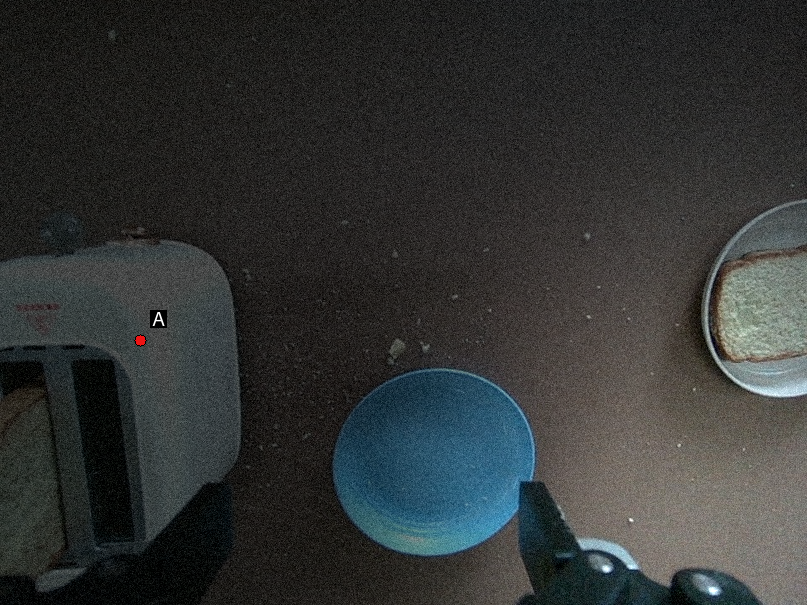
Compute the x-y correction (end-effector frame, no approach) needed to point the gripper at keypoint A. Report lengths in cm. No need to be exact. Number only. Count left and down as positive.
+15, -3

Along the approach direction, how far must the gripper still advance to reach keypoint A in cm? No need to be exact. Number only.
13

